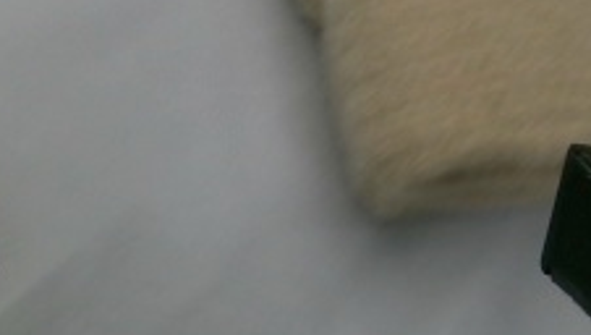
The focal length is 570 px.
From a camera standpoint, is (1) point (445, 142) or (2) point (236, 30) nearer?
(1) point (445, 142)

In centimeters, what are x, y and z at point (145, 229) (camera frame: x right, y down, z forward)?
(-3.5, 1.4, 12.8)

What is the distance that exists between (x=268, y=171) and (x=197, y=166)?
18 mm

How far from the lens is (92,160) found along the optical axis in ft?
0.434

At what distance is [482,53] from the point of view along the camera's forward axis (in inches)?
4.90

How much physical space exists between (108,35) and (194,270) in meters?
0.068

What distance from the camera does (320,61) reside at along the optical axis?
159mm

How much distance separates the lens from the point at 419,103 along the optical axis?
0.386 feet

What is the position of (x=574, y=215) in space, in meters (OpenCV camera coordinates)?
(0.038, 0.007, 0.082)

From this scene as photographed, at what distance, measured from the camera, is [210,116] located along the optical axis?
0.473 feet

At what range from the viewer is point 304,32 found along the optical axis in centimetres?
16.2

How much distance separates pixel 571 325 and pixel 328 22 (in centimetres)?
9.2

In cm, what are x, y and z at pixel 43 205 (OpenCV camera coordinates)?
(-5.8, 0.9, 12.5)

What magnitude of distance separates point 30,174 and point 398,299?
0.298 ft

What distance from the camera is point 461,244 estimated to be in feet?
0.472

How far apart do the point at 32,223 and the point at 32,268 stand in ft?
0.034

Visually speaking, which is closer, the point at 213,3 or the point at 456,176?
the point at 456,176

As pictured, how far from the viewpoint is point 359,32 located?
12.9cm

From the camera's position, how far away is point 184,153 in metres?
0.138

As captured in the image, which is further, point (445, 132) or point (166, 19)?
point (166, 19)

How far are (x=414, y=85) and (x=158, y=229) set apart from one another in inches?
2.53
